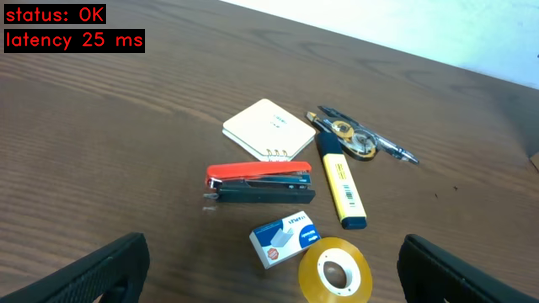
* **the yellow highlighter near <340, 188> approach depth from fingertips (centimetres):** 15.5
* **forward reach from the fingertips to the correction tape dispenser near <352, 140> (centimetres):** 23.1
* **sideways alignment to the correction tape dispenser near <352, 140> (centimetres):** right 9.7
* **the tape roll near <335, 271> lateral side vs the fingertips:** right
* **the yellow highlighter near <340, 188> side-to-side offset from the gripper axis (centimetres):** right 6.8
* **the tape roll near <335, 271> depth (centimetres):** 21.8
